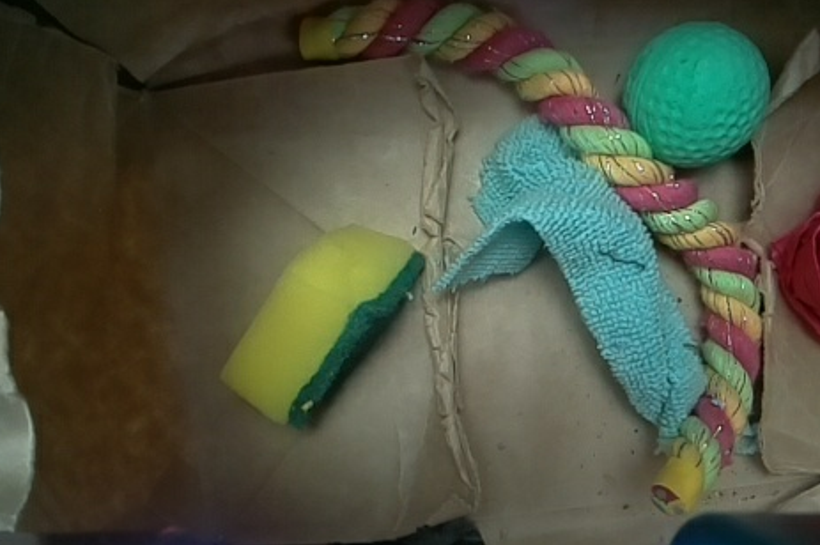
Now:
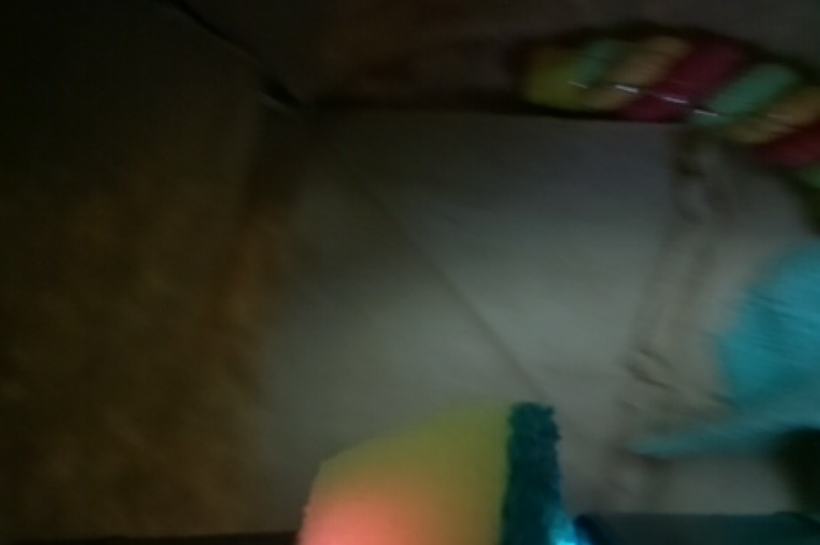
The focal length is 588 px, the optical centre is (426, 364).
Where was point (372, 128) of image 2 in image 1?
[202, 97]
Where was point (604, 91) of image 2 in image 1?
[350, 40]
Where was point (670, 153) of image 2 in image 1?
[408, 76]
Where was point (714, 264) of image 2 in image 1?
[460, 148]
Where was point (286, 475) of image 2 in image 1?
[193, 366]
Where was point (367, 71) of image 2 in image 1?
[188, 56]
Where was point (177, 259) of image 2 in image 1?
[79, 203]
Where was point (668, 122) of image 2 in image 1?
[399, 55]
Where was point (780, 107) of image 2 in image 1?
[468, 31]
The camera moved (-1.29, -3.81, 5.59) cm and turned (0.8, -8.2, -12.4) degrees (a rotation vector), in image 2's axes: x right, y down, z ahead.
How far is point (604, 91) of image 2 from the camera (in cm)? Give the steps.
Same point in image 1: (350, 40)
Lens distortion: small
Without the rotation = (350, 40) rotated by (-0.8, 8.2, 12.4) degrees = (504, 51)
Disparity in x = 504 - 604 = -100 px
Pixels from centre = 504 - 426 = 78 px
Depth = (focal length · move right - pixels from centre · move ahead) / disparity = (588 · (-1.29) - 78 · 5.59) / (-100) = (-758.52 - 436.02) / (-100) = -1194.54 / (-100) = 11.9 cm
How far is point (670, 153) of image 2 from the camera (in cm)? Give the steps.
Same point in image 1: (408, 76)
Lens distortion: small
Without the rotation = (408, 76) rotated by (-0.8, 8.2, 12.4) degrees = (554, 94)
Disparity in x = 554 - 670 = -116 px
Pixels from centre = 554 - 426 = 128 px
Depth = (focal length · move right - pixels from centre · move ahead) / disparity = (588 · (-1.29) - 128 · 5.59) / (-116) = (-758.52 - 715.52) / (-116) = -1474.04 / (-116) = 12.7 cm
